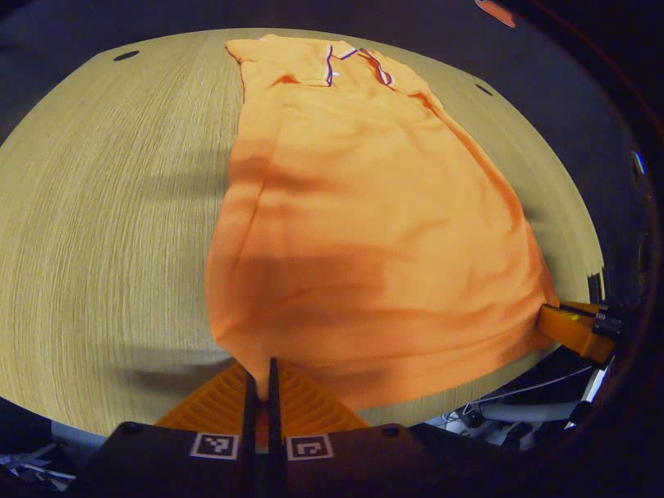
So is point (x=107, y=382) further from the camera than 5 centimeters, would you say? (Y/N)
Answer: Y
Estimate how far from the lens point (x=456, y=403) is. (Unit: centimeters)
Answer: Close to 15.9 centimeters.
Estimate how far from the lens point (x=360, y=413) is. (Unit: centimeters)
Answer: It's 13.9 centimeters away.
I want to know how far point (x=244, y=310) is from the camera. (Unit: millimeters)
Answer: About 139 millimeters from the camera.
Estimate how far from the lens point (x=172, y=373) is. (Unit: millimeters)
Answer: Maybe 119 millimeters.
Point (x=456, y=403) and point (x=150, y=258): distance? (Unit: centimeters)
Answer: Around 26.2 centimeters.
